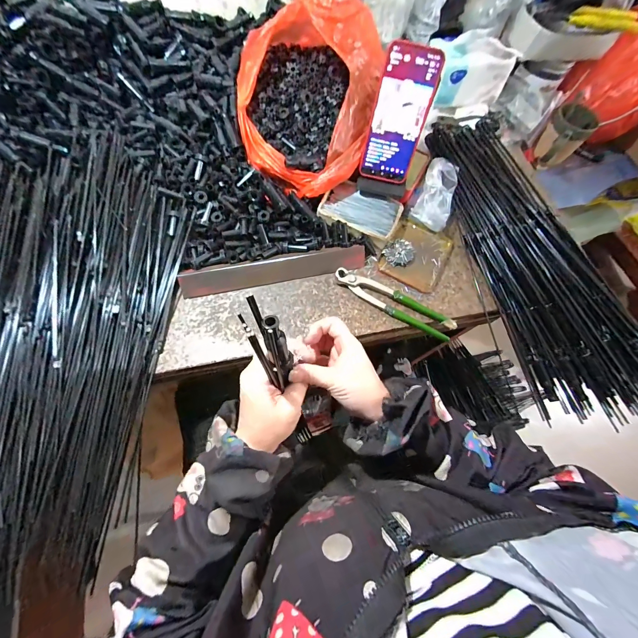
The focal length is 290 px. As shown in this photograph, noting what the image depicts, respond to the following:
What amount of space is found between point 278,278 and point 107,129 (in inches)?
16.14

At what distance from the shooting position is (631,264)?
1.12m

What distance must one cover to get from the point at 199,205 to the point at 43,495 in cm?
42.3

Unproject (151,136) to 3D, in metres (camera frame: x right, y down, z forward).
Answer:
(-0.278, -0.303, 0.489)

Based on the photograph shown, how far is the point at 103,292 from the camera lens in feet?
1.35

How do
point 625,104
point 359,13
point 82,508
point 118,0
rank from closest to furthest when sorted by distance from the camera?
point 82,508 < point 359,13 < point 118,0 < point 625,104

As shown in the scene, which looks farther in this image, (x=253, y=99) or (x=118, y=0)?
(x=118, y=0)

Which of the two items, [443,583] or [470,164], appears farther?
[470,164]

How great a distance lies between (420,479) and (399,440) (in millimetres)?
65

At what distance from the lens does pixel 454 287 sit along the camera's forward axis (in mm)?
492

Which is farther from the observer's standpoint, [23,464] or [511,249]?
[511,249]

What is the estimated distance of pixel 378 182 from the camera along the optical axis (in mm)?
482

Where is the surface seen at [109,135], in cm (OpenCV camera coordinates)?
(-35.2, -30.7, 49.3)

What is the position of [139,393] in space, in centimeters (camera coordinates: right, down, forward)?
(-24.0, 10.0, 39.3)

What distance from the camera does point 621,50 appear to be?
0.58 metres

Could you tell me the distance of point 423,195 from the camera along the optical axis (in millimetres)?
508

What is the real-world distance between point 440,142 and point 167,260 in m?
0.53

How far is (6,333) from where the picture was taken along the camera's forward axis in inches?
15.03

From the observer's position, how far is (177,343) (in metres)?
0.42

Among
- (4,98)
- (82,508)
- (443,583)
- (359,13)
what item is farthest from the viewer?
(4,98)

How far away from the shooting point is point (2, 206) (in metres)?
0.44

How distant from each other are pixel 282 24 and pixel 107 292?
0.47m

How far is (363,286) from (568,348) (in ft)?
1.02
